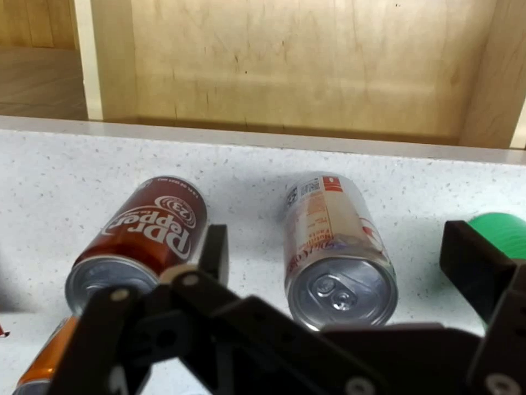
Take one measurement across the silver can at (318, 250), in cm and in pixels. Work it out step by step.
True span ≈ 5.5 cm
Opposite edges: (283, 253), (384, 245)
Span in pixels = sqrt((384 - 283)^2 + (253 - 245)^2) = 101 px
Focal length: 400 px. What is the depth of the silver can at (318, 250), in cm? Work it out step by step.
Distance = focal length * true span / span in pixels = 400 * 5.5 / 101 = 21.8 cm
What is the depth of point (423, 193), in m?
0.287
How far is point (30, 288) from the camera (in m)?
0.339
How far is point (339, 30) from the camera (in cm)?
38.7
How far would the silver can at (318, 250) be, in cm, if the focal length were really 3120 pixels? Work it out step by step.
Distance = focal length * true span / span in pixels = 3120 * 5.5 / 101 = 169.9 cm
